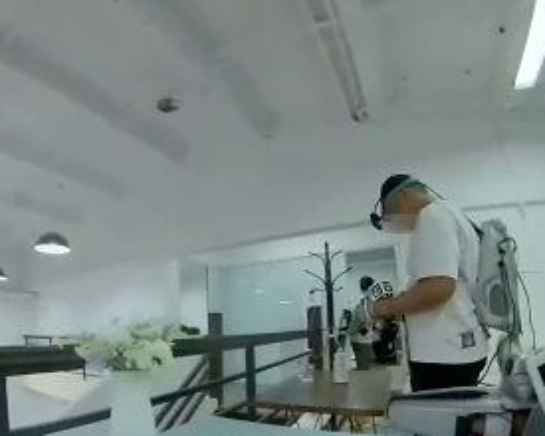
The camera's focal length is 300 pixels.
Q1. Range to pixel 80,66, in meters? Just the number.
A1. 2.90

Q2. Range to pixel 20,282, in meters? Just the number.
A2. 4.85

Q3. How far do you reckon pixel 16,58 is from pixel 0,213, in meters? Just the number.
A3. 3.45

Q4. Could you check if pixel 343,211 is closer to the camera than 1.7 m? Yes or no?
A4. no

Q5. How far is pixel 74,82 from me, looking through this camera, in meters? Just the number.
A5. 3.06

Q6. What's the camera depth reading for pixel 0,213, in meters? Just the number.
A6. 4.43

